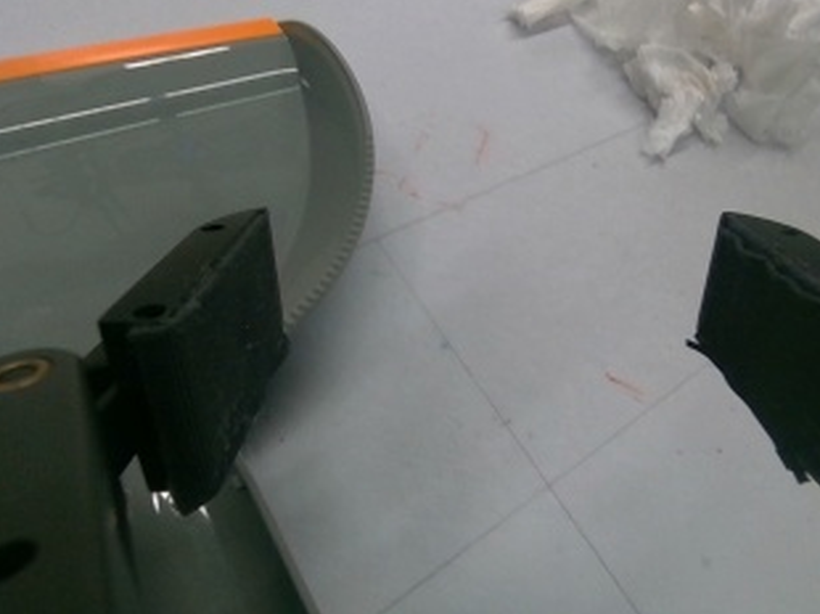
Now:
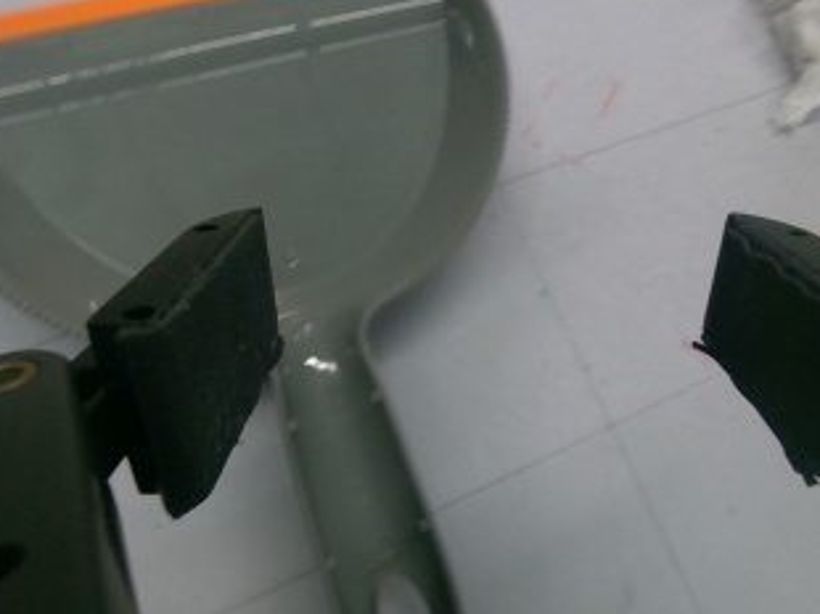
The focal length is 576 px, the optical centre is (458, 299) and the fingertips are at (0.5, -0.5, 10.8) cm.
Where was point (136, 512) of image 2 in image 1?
out of view
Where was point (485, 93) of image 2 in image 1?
[350, 147]
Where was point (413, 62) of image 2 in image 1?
[271, 124]
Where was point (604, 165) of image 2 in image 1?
[489, 208]
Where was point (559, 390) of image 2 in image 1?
[481, 453]
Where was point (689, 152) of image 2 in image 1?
[571, 187]
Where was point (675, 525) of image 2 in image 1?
[648, 594]
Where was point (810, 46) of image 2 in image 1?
[660, 83]
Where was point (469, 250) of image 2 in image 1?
[353, 309]
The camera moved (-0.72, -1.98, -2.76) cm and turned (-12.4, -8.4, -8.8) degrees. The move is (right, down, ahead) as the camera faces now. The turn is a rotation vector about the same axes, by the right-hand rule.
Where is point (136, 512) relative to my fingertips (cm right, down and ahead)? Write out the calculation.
In image 1: out of view, so can't triangulate
Depth by eye ≈ 16.2 cm
Right of the camera = (x - centre x) * depth / focal length = (136 - 458) * 16.2 / 576 = -9.1 cm
Down from the camera = (y - centre y) * depth / focal length = (512 - 299) * 16.2 / 576 = 6.0 cm
From the fingertips = (right, down, depth) - fingertips = (-9.1, 6.0, 16.2) - (0.5, -0.5, 10.8) = (-9.6, 6.5, 5.4) cm
Is that point where the fingertips would close? no
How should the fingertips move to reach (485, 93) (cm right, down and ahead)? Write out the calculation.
In image 1: (350, 147)
Lens distortion: small
Without the rotation = (350, 147) rotated by (12.4, 8.4, 8.8) degrees = (466, -3)
Shift in y = -3 - 93 = -96 px
Pixels from centre = -3 - 299 = -302 px
Depth = (focal length * move down - pixels from centre * move ahead) / shift = (576 * (-1.98) - (-302) * (-2.76)) / (-96) = (-1140.48 - 833.52) / (-96) = -1974 / (-96) = 20.6 cm
Right of the camera = (x - centre x) * depth / focal length = (485 - 458) * 20.6 / 576 = 1.0 cm
Down from the camera = (y - centre y) * depth / focal length = (93 - 299) * 20.6 / 576 = -7.4 cm
From the fingertips = (right, down, depth) - fingertips = (1.0, -7.4, 20.6) - (0.5, -0.5, 10.8) = (0.5, -6.9, 9.8) cm
Is that point where the fingertips would close? no
